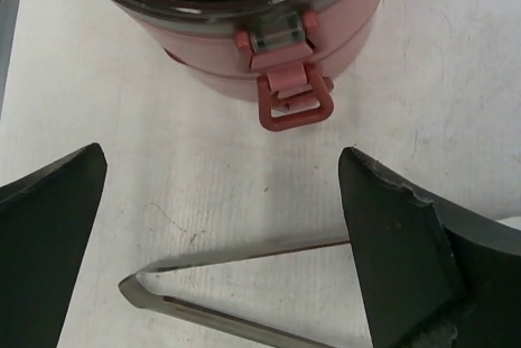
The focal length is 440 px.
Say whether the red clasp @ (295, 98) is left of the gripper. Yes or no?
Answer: no
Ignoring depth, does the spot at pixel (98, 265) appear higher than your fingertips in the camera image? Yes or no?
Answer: no
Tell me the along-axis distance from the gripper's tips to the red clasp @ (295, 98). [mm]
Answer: 71
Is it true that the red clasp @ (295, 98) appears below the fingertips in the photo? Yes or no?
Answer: no
